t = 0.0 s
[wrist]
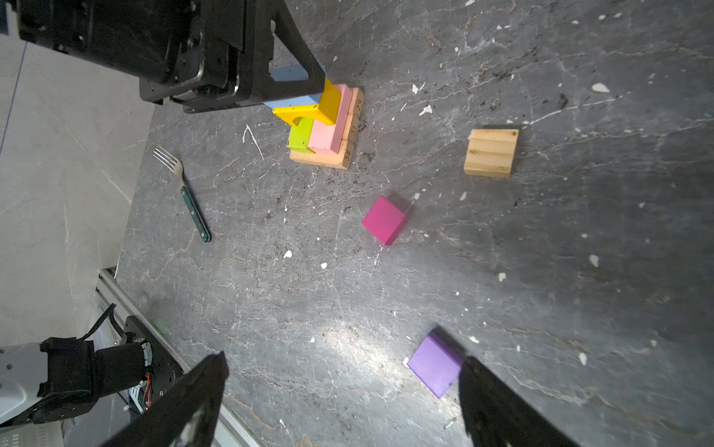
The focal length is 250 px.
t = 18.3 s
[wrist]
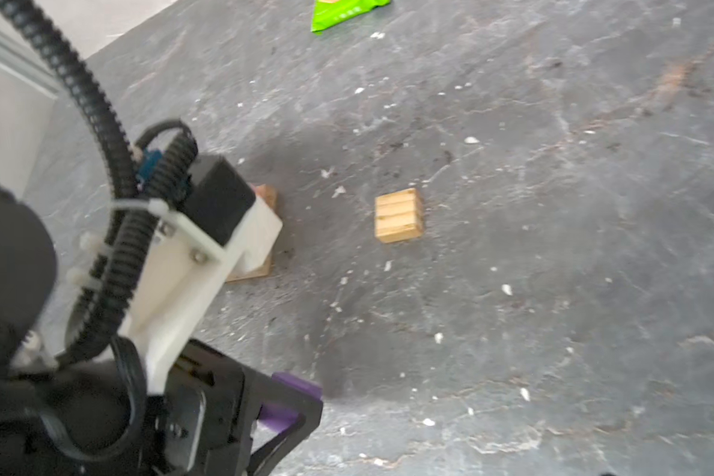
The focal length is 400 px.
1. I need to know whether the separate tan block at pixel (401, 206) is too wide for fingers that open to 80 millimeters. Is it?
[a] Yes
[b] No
b
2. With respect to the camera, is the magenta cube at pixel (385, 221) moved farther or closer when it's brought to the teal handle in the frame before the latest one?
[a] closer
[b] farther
b
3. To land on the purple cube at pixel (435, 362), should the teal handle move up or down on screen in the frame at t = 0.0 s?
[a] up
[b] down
b
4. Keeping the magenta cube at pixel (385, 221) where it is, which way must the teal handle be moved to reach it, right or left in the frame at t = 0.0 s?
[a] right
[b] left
a
